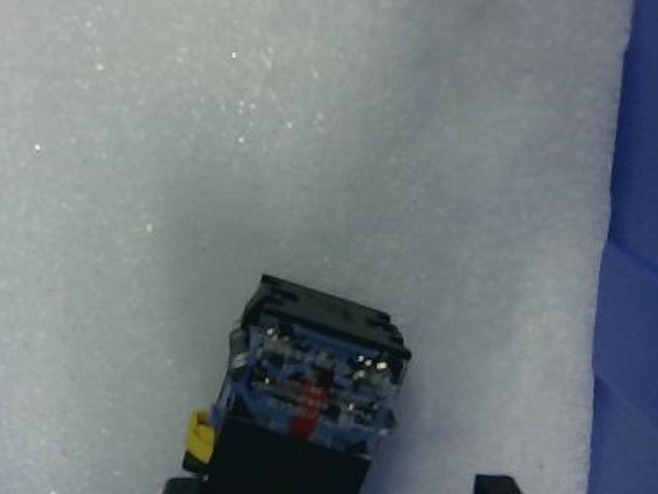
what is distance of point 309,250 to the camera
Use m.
The depth is 0.19 m.
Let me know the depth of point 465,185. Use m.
I'd say 0.19 m.
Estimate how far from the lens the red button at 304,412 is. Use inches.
Around 7 in.
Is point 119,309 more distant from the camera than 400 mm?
no
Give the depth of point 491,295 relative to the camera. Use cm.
Roughly 19 cm from the viewpoint.
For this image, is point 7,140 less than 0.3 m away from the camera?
yes
